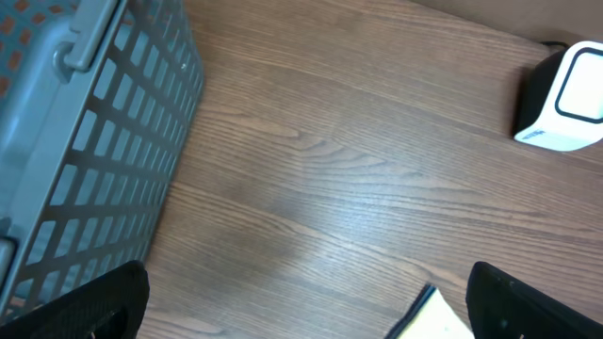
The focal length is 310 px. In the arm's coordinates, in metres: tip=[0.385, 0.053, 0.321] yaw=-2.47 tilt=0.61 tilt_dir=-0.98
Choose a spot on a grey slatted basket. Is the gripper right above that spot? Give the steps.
Grey slatted basket: at (97, 112)
Spot straight below the gripper: (287, 231)
Gap right in the picture ≈ -0.129 m
Gap up in the picture ≈ 0.086 m
Picture right, in the arm's axes = (cos(yaw), sin(yaw)) = (cos(-2.47), sin(-2.47)) = (-0.783, -0.622)
Picture up, in the arm's axes = (-sin(yaw), cos(yaw)) = (0.622, -0.783)
Move = gap right × picture right + gap up × picture up = -0.129 × (-0.783, -0.622) + 0.086 × (0.622, -0.783) = (0.154, 0.013) m
New position = tip + move = (0.385, 0.053) + (0.154, 0.013) = (0.539, 0.066) m
Length of the move = √(0.154² + 0.013²) = 0.155 m
Lined up (within 0.02 m)? 0.155 ≥ 0.02, so no
